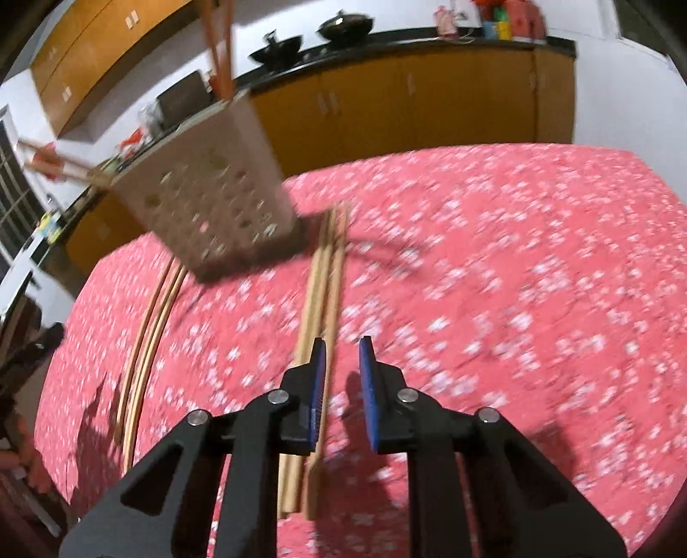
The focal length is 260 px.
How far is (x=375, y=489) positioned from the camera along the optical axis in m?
0.103

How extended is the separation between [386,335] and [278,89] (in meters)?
1.282

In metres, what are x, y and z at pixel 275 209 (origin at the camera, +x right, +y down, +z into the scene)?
(-0.054, -0.056, 0.204)

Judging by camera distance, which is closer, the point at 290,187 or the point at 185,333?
the point at 185,333

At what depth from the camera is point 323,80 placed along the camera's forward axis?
96.8 centimetres

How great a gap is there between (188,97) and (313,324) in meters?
2.009

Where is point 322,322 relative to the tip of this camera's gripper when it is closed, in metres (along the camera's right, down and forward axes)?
(-0.015, -0.006, 0.051)

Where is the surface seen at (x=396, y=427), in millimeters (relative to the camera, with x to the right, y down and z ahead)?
(16, 44, 69)

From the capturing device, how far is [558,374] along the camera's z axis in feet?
0.356

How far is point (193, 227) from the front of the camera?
20.1 centimetres

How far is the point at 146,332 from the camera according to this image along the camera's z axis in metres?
0.232

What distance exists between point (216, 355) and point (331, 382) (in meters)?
0.100

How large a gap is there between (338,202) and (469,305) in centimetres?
17.5

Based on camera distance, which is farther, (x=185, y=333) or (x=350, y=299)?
(x=185, y=333)

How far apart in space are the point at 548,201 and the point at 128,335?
0.488 metres

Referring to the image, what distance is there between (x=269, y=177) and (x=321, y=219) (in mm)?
82

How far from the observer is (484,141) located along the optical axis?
1189 mm

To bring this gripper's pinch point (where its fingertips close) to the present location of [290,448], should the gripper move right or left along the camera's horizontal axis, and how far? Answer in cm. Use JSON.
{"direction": "left", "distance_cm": 1.7}

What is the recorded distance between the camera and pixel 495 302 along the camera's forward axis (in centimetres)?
15.3

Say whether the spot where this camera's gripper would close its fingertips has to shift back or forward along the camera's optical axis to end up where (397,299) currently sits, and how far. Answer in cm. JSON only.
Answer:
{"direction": "forward", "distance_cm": 4.8}

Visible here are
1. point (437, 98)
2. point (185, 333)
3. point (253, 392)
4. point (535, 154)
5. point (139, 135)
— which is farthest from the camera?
point (139, 135)

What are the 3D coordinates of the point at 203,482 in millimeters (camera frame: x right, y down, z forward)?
(-38, 55, 48)

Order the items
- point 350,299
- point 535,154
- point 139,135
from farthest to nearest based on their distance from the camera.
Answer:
point 139,135 > point 535,154 > point 350,299

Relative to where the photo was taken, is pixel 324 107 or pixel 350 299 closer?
pixel 350 299

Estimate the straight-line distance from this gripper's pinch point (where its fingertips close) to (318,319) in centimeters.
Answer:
5.5

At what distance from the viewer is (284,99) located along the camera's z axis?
103.1 centimetres

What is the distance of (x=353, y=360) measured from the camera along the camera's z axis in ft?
0.516
